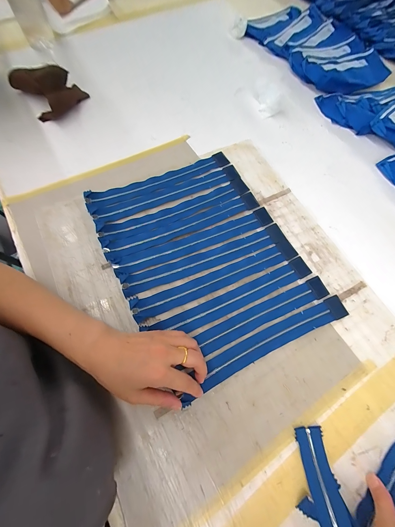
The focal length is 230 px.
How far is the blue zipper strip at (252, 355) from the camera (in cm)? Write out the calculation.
Opposite edges: (181, 398), (343, 305)
True size ≈ 27.7 cm
Size in pixels = √((343 - 181)² + (398 - 305)²) = 187 px
Distance from the camera = focal length · true size / size in pixels = 230 · 27.7 / 187 = 34.1 cm
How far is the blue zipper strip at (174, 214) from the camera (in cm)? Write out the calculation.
Opposite edges: (100, 243), (231, 189)
True size ≈ 26.0 cm
Size in pixels = √((231 - 100)² + (243 - 189)²) = 142 px
Distance from the camera = focal length · true size / size in pixels = 230 · 26.0 / 142 = 42.1 cm
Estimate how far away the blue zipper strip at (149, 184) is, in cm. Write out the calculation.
Opposite edges: (86, 202), (215, 162)
True size ≈ 26.3 cm
Size in pixels = √((215 - 86)² + (202 - 162)²) = 135 px
Distance from the camera = focal length · true size / size in pixels = 230 · 26.3 / 135 = 44.8 cm
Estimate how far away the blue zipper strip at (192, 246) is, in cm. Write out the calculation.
Opposite edges: (116, 276), (255, 218)
True size ≈ 26.1 cm
Size in pixels = √((255 - 116)² + (276 - 218)²) = 151 px
Distance from the camera = focal length · true size / size in pixels = 230 · 26.1 / 151 = 39.8 cm
